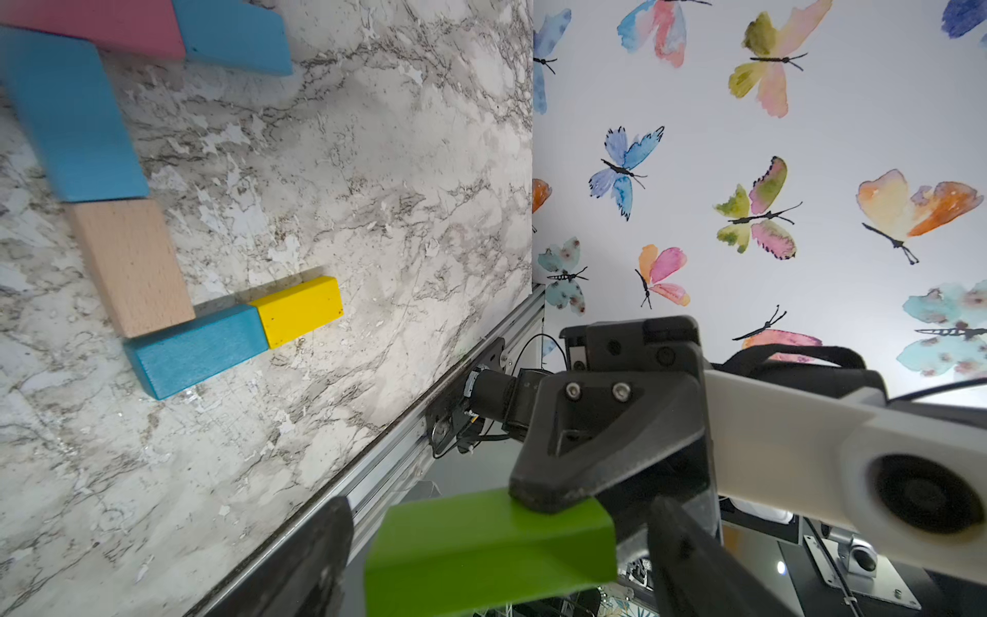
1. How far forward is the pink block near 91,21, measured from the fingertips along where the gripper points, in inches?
~4.7 inches
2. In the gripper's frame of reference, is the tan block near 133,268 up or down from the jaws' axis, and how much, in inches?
Up: 1.2 inches
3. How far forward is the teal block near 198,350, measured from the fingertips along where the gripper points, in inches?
~4.2 inches
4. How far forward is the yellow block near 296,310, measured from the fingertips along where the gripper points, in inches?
~6.3 inches
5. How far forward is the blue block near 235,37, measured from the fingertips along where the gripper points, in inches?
~6.8 inches
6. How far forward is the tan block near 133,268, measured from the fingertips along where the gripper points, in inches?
~3.9 inches
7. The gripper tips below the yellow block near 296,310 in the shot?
Yes
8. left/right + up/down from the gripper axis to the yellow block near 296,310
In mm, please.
Left: 144 millimetres, down: 21 millimetres
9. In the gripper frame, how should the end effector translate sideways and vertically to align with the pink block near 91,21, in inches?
Left: 6.7 inches, up: 4.9 inches
